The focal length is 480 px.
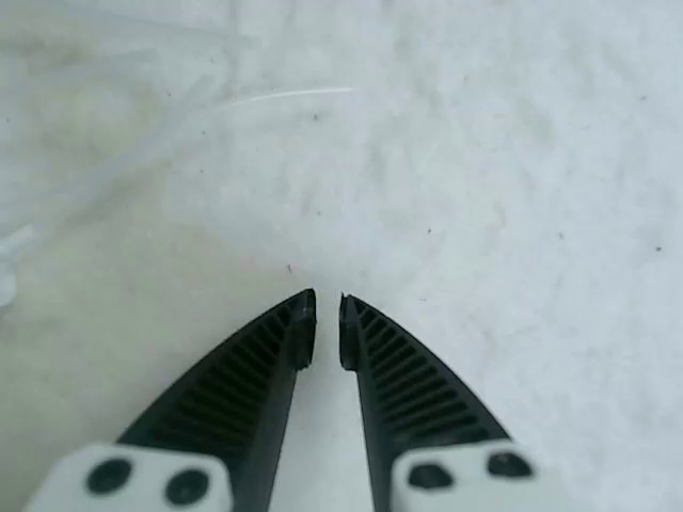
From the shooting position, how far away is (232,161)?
13.9 cm

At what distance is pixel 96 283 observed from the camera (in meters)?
0.14

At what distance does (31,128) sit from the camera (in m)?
0.14

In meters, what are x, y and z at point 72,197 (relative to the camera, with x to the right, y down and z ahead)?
(-0.079, -0.017, 0.137)

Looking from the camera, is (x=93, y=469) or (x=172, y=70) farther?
(x=172, y=70)

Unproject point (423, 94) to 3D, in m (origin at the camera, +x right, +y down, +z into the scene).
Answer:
(0.021, -0.048, 0.142)

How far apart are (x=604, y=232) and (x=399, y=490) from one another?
109 millimetres

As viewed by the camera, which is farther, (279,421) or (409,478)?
(279,421)

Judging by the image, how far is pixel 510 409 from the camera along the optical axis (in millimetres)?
142

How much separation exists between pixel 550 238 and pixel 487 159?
30 mm

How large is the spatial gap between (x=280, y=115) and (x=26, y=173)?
74 mm

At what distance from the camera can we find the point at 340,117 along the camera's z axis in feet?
0.46

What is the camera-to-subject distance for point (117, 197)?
0.452 ft

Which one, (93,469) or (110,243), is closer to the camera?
(93,469)

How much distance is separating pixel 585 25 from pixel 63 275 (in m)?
0.17

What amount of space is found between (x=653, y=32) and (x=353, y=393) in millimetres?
141

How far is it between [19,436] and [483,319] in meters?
0.14

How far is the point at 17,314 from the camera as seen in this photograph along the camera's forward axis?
135 mm

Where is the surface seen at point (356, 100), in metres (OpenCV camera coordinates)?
(0.002, -0.045, 0.140)

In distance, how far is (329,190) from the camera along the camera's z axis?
14.1 centimetres

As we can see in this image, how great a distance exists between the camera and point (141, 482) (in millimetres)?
71
